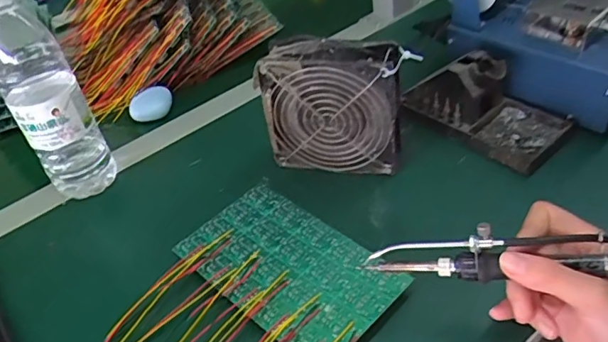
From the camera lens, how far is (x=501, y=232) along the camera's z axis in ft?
1.74

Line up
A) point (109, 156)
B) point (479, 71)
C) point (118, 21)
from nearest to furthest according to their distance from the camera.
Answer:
1. point (479, 71)
2. point (109, 156)
3. point (118, 21)

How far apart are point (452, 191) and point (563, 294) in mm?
198

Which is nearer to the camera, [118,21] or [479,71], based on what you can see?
[479,71]

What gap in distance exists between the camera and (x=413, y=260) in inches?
14.35

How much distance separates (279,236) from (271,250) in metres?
0.01

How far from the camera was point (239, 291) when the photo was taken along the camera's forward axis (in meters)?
0.41

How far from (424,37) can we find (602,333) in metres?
0.41

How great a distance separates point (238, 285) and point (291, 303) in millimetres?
47

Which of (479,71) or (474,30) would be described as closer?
(479,71)

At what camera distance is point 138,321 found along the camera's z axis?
0.41m

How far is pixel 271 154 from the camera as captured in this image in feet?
1.75

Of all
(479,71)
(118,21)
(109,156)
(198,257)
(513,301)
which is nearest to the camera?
(513,301)

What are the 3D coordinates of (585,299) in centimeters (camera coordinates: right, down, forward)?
(16.4, 7.5, 31.1)

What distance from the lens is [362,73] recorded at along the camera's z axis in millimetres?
444

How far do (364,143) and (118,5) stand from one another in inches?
14.10

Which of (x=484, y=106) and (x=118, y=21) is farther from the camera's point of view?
(x=118, y=21)

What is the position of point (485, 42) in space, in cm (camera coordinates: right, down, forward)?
(18.4, -13.0, 54.0)

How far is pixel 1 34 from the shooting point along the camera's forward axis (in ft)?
1.46

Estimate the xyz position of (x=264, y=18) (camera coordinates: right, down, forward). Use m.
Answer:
(-0.055, -0.213, 0.748)

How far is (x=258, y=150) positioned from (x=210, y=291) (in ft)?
0.55

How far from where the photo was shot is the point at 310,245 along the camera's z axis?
1.439ft

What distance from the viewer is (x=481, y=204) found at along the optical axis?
20.29 inches
